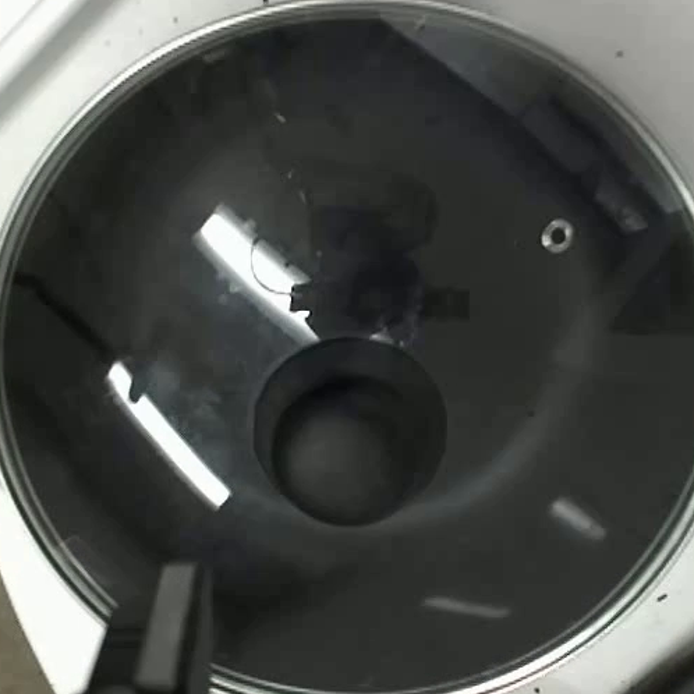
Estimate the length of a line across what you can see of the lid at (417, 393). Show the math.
Actual size ≈ 24.0 cm
Endpoints: (49, 157), (671, 556)
Size in the image = √((671 − 49)² + (556 − 157)²) = 739 px
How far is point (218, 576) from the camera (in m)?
0.453
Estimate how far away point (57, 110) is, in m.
0.408
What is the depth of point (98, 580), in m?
0.386
